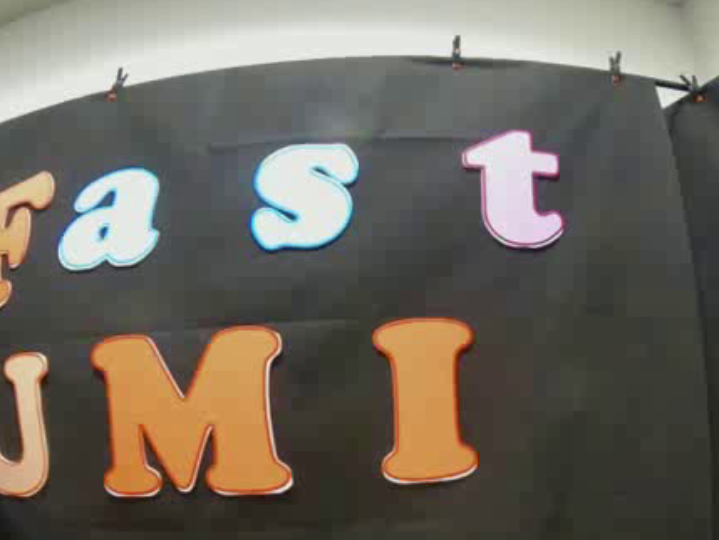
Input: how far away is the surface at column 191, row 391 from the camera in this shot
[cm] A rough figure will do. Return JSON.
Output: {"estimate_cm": 88}
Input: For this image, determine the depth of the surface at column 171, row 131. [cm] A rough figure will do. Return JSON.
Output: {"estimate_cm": 105}
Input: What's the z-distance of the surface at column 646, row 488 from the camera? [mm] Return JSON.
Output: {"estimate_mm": 788}
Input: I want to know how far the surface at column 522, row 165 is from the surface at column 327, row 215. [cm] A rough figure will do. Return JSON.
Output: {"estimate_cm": 38}
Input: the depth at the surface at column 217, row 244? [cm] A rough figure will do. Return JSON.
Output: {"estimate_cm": 97}
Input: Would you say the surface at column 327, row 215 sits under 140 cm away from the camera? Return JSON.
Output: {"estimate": true}
